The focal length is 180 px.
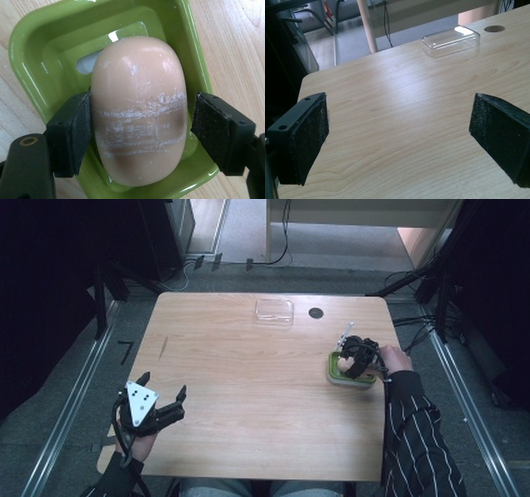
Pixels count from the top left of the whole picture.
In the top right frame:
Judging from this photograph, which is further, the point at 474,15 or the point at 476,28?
the point at 474,15

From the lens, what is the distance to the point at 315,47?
239.4 cm

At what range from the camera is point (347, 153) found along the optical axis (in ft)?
0.905

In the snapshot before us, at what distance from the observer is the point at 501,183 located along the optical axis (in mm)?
210

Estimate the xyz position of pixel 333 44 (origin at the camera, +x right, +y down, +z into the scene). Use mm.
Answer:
(-857, -735, 2327)

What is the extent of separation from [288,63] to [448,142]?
119.8 centimetres

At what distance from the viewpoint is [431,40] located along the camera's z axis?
0.480m

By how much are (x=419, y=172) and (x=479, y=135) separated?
0.507 ft

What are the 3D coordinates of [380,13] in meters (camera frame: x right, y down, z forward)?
(-0.130, -0.646, 1.345)

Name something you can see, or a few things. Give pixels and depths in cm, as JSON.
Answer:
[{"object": "glossy lid", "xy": [450, 40], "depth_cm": 45.9}]

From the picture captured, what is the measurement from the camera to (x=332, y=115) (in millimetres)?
354

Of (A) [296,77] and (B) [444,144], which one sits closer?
(B) [444,144]

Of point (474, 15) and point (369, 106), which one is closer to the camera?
point (369, 106)

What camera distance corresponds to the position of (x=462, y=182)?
0.218 metres

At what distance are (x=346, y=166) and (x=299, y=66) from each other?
3.854 feet

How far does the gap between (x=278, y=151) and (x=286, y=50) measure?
128.1cm

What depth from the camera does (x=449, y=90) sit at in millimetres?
350

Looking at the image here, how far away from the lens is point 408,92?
36.8cm
